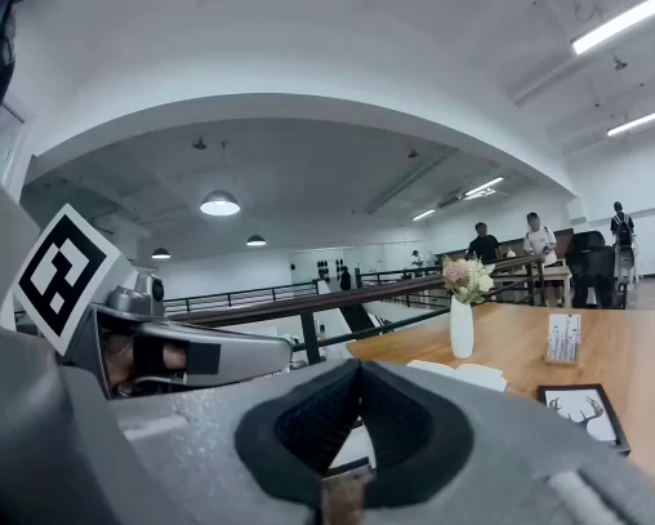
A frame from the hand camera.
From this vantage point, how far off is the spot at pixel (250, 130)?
Approximately 2.55 m
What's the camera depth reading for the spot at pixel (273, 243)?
Approximately 5.03 m
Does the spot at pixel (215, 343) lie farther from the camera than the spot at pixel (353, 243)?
Nope
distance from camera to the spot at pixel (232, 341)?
Approximately 0.11 m
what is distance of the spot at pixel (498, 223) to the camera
Approximately 4.18 m
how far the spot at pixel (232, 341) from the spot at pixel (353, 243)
Approximately 5.21 m
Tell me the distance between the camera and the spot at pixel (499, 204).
Approximately 4.16 m
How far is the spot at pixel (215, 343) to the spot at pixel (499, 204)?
Approximately 6.60 m
